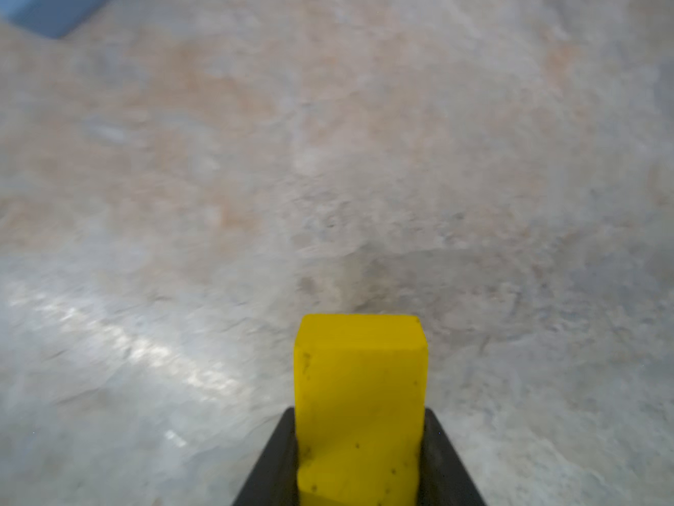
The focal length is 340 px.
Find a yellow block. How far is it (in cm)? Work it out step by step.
Position in the image: (361, 356)
Edge pixels: (295, 426), (423, 426)
Size in pixels = 423 - 295 = 128 px
True size ≈ 2.9 cm
Distance = focal length · true size / size in pixels = 340 · 2.9 / 128 = 7.7 cm
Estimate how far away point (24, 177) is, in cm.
10.1
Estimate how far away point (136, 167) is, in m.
0.101
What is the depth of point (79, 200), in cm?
10.2
